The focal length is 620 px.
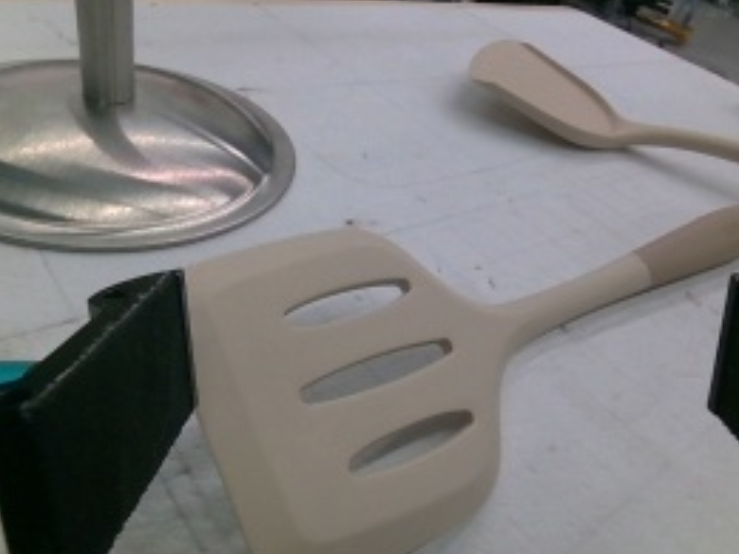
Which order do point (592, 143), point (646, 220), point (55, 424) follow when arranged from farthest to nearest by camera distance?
1. point (592, 143)
2. point (646, 220)
3. point (55, 424)

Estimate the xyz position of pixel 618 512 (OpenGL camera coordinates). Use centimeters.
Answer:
(6.7, -6.4, -16.4)

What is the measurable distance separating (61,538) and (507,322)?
159 millimetres

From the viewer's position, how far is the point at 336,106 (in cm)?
32.7

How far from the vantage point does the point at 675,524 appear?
0.541 ft

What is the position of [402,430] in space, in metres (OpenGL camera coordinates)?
(0.009, -0.039, -0.159)

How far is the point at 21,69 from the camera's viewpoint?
266mm

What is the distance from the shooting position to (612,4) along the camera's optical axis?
3.157m

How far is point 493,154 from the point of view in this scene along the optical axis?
1.059 ft

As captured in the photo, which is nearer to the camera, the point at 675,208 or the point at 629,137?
the point at 675,208

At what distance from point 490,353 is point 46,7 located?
320 millimetres

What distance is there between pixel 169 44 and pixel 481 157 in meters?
0.183

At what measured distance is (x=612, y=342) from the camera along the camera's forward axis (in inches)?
8.69

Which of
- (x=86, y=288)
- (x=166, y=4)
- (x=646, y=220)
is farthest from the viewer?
(x=166, y=4)

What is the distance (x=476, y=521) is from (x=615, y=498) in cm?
4.3

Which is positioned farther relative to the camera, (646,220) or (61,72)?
(646,220)

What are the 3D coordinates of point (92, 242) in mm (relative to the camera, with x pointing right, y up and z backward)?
(-88, 11, -200)

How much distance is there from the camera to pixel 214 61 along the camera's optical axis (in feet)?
1.108

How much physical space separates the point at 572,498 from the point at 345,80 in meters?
0.268

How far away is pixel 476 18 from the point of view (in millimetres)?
529

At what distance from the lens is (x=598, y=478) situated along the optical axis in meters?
0.171

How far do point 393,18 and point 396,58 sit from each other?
9.0cm

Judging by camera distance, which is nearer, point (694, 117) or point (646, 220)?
point (646, 220)
